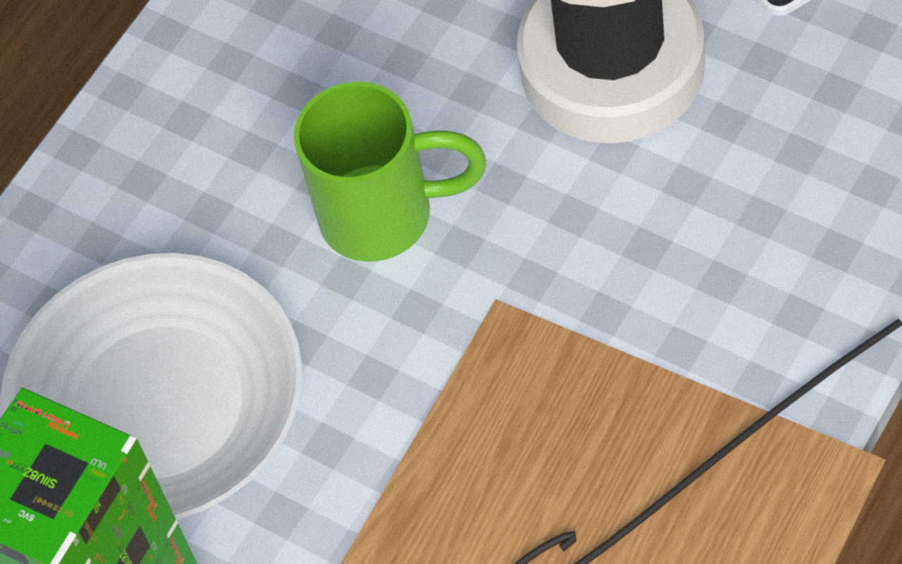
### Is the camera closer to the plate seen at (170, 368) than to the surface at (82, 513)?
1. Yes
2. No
2. No

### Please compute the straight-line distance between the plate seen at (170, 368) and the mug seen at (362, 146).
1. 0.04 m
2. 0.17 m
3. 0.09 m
2. 0.17 m

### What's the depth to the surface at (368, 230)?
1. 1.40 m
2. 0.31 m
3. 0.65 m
1. 1.40 m

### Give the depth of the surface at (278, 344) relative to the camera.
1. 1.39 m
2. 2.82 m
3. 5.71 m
1. 1.39 m

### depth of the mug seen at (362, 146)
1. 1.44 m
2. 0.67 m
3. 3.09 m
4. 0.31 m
1. 1.44 m

